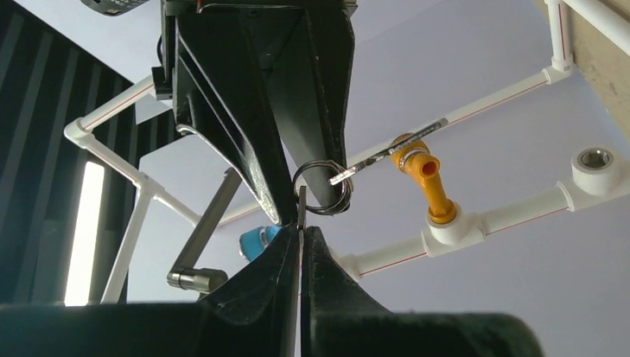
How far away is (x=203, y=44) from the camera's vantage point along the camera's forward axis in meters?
0.122

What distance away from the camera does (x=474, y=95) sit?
780 millimetres

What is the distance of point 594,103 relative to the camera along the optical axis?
26.27 inches

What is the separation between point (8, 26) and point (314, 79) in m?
2.762

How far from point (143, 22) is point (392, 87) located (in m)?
0.578

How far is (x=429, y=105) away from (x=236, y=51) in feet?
2.492

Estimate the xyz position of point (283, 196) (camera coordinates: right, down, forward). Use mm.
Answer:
(-10, 6, 121)

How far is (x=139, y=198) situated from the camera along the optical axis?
753mm

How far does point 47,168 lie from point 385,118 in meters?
1.960

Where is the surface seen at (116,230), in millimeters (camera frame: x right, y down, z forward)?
(-1145, 298, 2163)

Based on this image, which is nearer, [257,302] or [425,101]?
[257,302]

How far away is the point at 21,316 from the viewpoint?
33 mm

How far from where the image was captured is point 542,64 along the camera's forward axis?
73.6cm

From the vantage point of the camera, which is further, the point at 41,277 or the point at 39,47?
the point at 39,47

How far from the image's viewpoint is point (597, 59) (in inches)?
22.96

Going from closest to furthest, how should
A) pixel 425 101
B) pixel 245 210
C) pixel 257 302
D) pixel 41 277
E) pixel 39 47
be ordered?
1. pixel 257 302
2. pixel 425 101
3. pixel 245 210
4. pixel 41 277
5. pixel 39 47

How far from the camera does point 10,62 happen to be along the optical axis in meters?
2.040

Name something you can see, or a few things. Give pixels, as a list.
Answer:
- key ring (322,187)
